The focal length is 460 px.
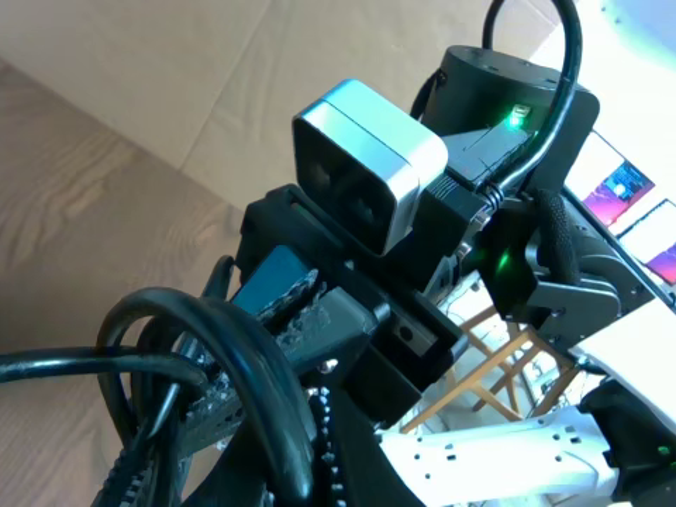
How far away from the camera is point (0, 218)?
1.831 feet

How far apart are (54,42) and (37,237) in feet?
1.422

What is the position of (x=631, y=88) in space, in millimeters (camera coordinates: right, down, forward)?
(2124, -1202, 3457)

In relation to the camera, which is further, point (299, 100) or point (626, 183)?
point (626, 183)

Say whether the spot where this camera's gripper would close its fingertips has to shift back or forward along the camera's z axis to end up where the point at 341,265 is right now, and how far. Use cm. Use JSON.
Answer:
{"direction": "forward", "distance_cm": 8.2}

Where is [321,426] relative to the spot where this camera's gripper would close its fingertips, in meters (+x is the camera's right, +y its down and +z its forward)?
(0.005, -0.004, -0.017)

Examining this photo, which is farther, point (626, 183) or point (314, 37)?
point (626, 183)

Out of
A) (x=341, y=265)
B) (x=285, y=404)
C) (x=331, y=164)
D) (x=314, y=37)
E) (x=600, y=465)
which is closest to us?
(x=285, y=404)

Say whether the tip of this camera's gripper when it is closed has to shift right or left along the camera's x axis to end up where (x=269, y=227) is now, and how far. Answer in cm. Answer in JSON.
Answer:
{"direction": "left", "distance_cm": 1.9}

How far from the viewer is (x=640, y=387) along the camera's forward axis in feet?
1.051

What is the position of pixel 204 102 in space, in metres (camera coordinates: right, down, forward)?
(-0.248, -0.281, 0.833)

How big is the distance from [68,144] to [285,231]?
0.737m

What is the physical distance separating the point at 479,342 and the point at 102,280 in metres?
2.095

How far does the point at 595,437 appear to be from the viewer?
1.323ft

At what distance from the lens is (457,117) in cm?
20.6

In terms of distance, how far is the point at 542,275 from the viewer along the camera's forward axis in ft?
0.746

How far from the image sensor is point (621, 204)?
9.046 feet

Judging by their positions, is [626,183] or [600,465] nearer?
[600,465]

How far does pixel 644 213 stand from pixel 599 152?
50.0 centimetres

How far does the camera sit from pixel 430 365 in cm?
17.5

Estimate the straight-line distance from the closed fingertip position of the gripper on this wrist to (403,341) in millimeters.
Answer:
88

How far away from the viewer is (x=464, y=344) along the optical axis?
0.172m

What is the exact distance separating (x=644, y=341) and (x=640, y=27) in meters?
3.840

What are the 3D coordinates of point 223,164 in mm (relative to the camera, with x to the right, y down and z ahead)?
(-228, -177, 890)

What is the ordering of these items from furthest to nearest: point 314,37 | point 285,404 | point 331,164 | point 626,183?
point 626,183 → point 314,37 → point 331,164 → point 285,404

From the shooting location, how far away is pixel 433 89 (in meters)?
0.219

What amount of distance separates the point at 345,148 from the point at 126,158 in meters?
0.803
